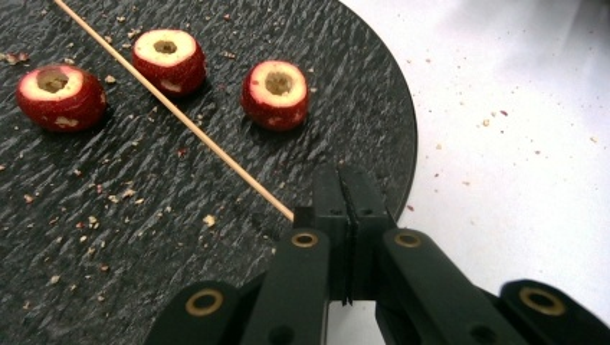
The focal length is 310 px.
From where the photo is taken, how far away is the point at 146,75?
0.137 m

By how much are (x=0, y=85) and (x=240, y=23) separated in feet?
0.374

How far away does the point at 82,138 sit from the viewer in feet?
0.438

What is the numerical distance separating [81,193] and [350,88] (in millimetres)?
126

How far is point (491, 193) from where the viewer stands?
15.4cm

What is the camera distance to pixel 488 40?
212 mm

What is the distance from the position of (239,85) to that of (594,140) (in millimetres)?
203

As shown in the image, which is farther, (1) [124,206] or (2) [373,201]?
(1) [124,206]

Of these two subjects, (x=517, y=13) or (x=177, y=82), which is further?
(x=517, y=13)

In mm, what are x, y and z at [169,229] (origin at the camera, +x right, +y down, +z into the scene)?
(-52, 21, 118)

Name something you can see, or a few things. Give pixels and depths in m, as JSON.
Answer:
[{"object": "skewer", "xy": [174, 111], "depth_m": 0.141}, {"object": "slate plate", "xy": [373, 108], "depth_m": 0.149}]

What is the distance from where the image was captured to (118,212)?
0.119m

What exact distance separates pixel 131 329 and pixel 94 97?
0.308 feet

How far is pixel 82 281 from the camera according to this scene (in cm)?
10.3

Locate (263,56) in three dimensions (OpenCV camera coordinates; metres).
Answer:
(-0.022, -0.063, 0.168)

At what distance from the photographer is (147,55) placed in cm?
13.5

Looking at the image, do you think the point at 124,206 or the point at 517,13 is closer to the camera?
the point at 124,206

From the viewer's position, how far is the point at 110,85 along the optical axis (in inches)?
5.84
